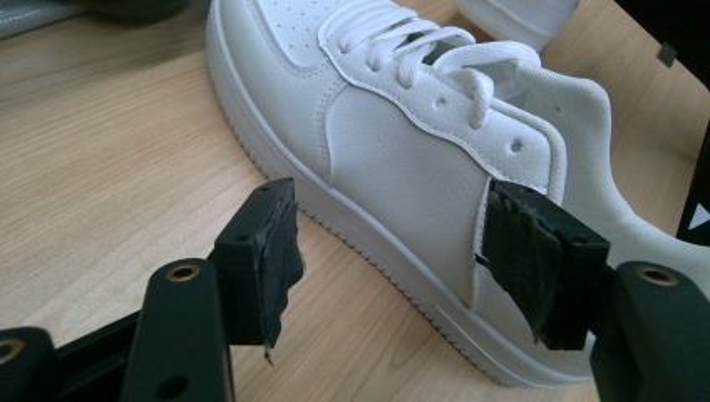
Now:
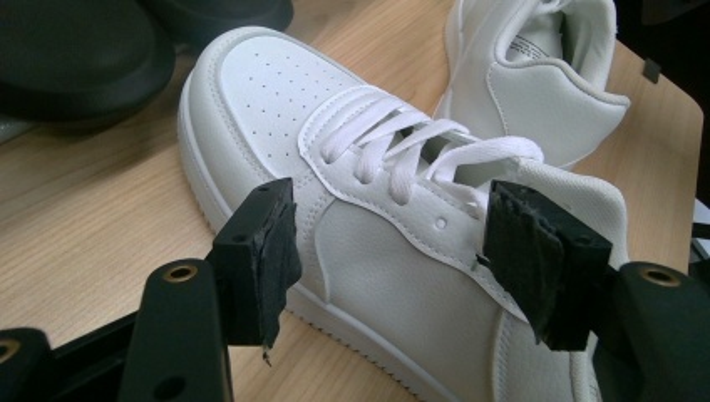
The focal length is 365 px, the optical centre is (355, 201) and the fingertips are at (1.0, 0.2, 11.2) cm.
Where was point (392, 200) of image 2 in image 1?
[399, 84]
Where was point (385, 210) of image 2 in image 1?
[392, 93]
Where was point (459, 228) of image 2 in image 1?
[456, 106]
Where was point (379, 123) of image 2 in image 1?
[393, 26]
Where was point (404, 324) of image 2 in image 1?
[400, 204]
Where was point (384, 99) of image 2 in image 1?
[399, 9]
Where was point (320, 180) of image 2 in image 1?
[335, 67]
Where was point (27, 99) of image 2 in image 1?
out of view
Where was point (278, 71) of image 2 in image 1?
out of view
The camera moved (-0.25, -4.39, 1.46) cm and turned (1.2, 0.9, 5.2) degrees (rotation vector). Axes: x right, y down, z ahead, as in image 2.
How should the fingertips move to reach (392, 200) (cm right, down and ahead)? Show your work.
In image 1: (399, 84)
Lens distortion: small
With the camera's turn undone = (399, 84) rotated by (-1.2, -0.9, -5.2) degrees = (383, 89)
Shift in y = 89 - 200 = -111 px
Pixels from centre = 89 - 201 = -112 px
Depth = (focal length * move down - pixels from centre * move ahead) / shift = (365 * (-4.39) - (-112) * 1.46) / (-111) = (-1602.35 - (-163.52)) / (-111) = -1438.83 / (-111) = 13.0 cm
Right of the camera = (x - centre x) * depth / focal length = (392 - 355) * 13.0 / 365 = 1.3 cm
Down from the camera = (y - centre y) * depth / focal length = (200 - 201) * 13.0 / 365 = 0.0 cm
From the fingertips = (right, down, depth) - fingertips = (1.3, 0.0, 13.0) - (1.0, 0.2, 11.2) = (0.3, -0.2, 1.8) cm
Is that point where the fingertips would close? no
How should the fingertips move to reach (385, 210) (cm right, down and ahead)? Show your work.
In image 1: (392, 93)
Lens distortion: small
With the camera's turn undone = (392, 93) rotated by (-1.2, -0.9, -5.2) degrees = (377, 99)
Shift in y = 99 - 210 = -111 px
Pixels from centre = 99 - 201 = -102 px
Depth = (focal length * move down - pixels from centre * move ahead) / shift = (365 * (-4.39) - (-102) * 1.46) / (-111) = (-1602.35 - (-148.92)) / (-111) = -1453.43 / (-111) = 13.1 cm
Right of the camera = (x - centre x) * depth / focal length = (385 - 355) * 13.1 / 365 = 1.1 cm
Down from the camera = (y - centre y) * depth / focal length = (210 - 201) * 13.1 / 365 = 0.3 cm
From the fingertips = (right, down, depth) - fingertips = (1.1, 0.3, 13.1) - (1.0, 0.2, 11.2) = (0.1, 0.1, 1.9) cm
Is that point where the fingertips would close? no
